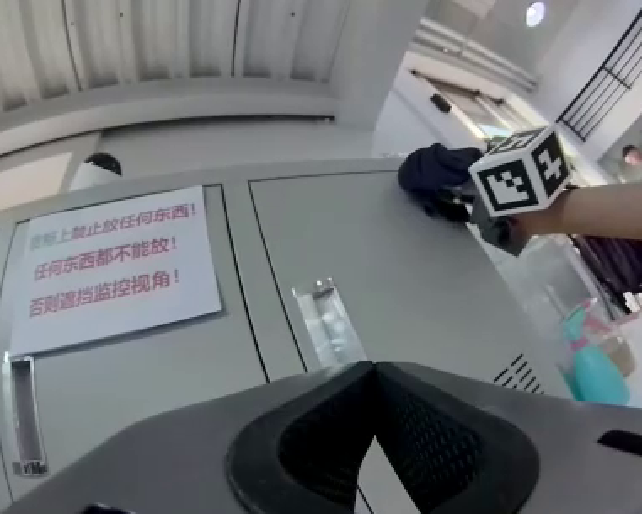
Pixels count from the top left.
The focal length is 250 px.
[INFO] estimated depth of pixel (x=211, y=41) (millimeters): 913
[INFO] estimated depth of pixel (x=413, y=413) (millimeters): 79
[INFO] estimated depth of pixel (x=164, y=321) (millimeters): 208
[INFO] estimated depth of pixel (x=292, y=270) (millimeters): 258
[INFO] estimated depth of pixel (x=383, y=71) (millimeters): 1025
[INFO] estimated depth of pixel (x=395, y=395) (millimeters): 90
